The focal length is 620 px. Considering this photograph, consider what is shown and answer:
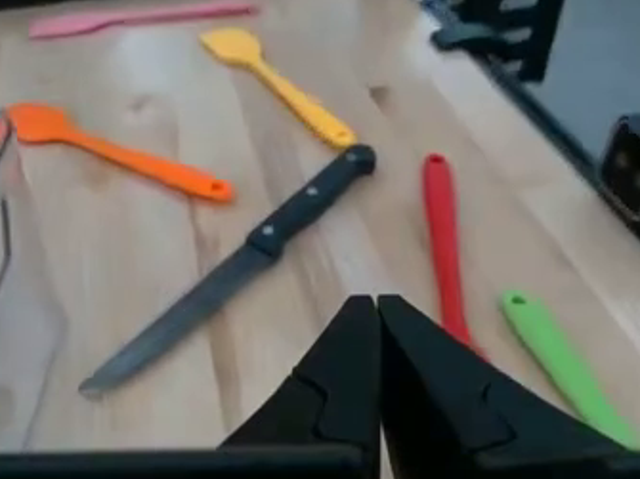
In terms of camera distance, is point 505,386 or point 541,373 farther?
point 541,373

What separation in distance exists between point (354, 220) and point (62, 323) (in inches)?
6.19

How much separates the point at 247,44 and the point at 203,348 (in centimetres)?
29.5

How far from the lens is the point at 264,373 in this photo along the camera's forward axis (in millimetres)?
270

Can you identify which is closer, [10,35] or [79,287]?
[79,287]

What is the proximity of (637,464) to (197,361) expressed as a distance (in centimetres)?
25.4

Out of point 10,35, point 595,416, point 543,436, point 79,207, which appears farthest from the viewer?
point 10,35

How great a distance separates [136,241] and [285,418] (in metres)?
0.29

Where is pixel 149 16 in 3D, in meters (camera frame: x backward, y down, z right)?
(-0.540, -0.199, -0.152)

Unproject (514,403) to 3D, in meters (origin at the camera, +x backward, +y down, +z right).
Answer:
(-0.068, 0.018, 0.021)

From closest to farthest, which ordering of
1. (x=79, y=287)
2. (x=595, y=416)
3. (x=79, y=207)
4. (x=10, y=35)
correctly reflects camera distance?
(x=595, y=416), (x=79, y=287), (x=79, y=207), (x=10, y=35)

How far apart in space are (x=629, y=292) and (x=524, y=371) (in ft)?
0.23

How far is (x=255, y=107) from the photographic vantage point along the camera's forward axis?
42.9 cm

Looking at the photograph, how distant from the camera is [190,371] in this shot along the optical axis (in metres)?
0.27

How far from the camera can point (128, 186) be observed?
37.0cm

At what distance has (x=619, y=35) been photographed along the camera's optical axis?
213.6 cm

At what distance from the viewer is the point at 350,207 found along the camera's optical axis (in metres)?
0.35

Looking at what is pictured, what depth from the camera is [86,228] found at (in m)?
0.34

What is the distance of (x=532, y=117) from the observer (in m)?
0.41

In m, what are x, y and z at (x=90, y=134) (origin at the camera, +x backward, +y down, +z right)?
(-0.412, -0.071, -0.155)

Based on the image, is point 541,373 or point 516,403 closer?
point 516,403

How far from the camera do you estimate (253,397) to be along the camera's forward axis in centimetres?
26.0

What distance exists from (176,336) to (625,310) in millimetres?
205
